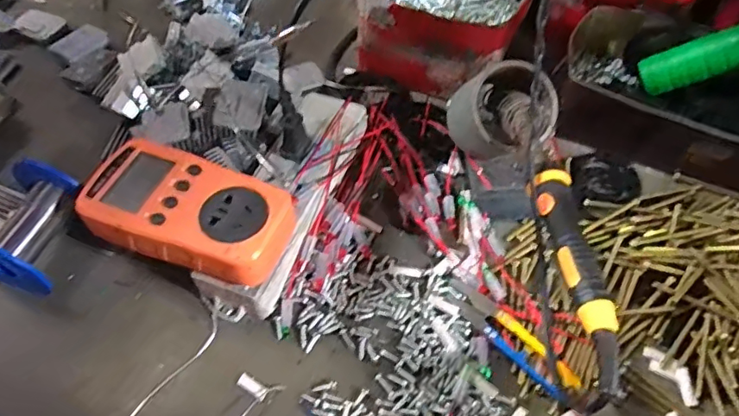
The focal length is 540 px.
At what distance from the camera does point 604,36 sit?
19.19 inches

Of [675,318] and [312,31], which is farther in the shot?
[312,31]

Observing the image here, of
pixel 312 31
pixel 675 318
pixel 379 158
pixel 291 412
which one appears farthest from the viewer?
pixel 312 31

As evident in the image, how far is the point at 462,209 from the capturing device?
1.342 ft

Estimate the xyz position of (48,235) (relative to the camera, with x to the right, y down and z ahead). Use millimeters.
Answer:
(-212, 18, 358)

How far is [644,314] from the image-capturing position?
367mm

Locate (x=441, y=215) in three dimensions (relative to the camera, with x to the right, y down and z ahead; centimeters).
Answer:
(5.4, 0.5, 40.5)

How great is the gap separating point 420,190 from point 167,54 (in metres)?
0.243

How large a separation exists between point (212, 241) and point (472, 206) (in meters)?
0.196

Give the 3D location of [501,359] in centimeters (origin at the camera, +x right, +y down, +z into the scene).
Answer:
(8.4, 9.7, 34.8)

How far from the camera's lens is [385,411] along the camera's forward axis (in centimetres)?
32.8

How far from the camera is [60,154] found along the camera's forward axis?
455 mm

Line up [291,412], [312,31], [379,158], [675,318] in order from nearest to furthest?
[291,412]
[675,318]
[379,158]
[312,31]

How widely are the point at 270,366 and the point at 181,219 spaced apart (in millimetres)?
107

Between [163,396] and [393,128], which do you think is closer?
[163,396]

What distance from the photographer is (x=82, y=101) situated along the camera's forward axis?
0.475m

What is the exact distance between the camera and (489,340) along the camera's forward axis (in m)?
0.350

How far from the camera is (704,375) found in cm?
34.2

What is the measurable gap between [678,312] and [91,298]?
39.5cm

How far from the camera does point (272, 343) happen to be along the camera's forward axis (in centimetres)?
35.1

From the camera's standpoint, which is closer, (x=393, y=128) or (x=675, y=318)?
(x=675, y=318)

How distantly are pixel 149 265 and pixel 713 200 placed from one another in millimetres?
431

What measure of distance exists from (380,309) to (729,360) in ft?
0.727
